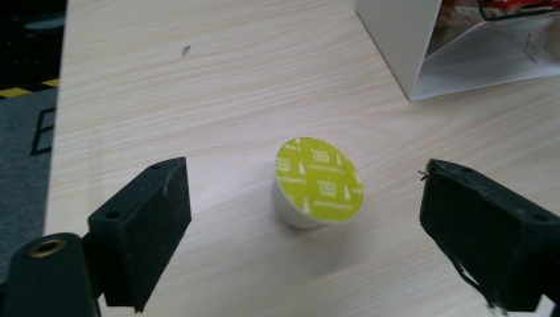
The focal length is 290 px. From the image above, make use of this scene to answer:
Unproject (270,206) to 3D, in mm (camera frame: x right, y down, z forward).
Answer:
(-5, 31, 183)

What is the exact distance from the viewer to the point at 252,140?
20.9 centimetres

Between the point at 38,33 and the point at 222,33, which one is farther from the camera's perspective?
the point at 38,33

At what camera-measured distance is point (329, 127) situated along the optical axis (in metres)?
0.213

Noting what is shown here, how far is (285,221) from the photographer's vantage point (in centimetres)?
17.5

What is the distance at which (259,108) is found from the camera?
0.224 meters

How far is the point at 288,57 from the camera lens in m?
0.254

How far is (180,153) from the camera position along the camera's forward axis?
0.205 metres

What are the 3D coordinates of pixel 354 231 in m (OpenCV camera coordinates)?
(0.046, 0.045, 0.173)

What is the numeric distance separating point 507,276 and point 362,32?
0.827 ft

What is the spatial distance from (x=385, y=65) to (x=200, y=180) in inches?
7.12

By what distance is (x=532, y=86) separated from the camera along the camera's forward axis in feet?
0.749

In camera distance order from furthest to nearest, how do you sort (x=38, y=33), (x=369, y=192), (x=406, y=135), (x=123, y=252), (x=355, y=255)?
(x=38, y=33) > (x=406, y=135) > (x=369, y=192) > (x=355, y=255) > (x=123, y=252)

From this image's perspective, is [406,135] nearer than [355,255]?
No

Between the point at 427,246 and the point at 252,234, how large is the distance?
10.4 centimetres

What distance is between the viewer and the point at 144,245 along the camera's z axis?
0.233ft

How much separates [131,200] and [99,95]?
20.9 centimetres
